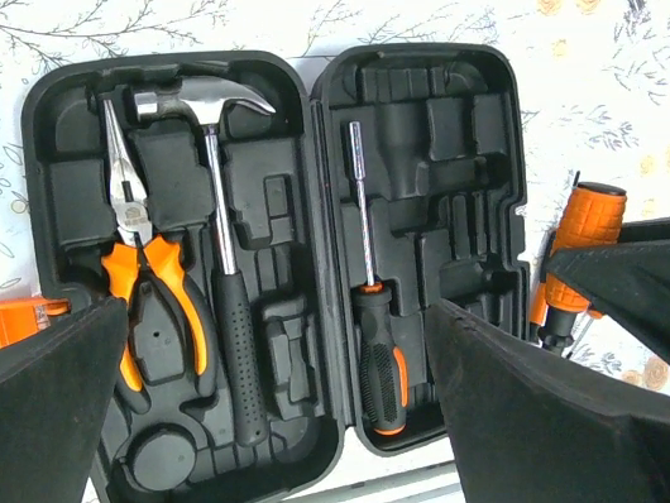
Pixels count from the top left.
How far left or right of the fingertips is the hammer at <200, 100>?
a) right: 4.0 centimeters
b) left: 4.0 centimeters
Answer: b)
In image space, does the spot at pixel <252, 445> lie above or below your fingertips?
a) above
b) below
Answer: b)
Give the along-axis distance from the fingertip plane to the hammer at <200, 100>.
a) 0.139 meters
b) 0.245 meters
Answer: a)
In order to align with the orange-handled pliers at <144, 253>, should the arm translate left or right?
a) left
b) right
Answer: a)
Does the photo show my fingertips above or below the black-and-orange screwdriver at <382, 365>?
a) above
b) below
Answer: a)
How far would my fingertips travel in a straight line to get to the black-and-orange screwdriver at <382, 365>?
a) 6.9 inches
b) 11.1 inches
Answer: a)
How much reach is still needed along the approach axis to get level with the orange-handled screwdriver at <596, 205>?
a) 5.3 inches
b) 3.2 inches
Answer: b)
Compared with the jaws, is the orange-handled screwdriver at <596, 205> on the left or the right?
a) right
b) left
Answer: a)
